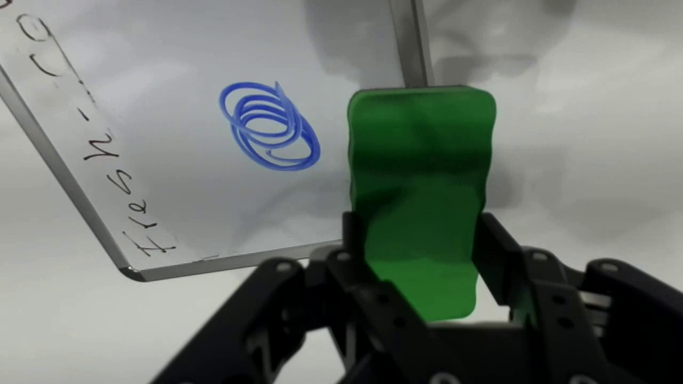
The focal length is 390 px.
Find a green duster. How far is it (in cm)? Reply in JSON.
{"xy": [421, 139], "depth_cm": 14.9}
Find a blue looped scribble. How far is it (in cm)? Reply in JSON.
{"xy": [292, 125], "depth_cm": 26.4}
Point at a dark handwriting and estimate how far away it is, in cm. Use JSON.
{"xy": [101, 154], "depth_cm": 28.8}
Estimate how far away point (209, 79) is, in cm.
25.3
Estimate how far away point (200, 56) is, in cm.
24.6
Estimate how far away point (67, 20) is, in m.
0.242
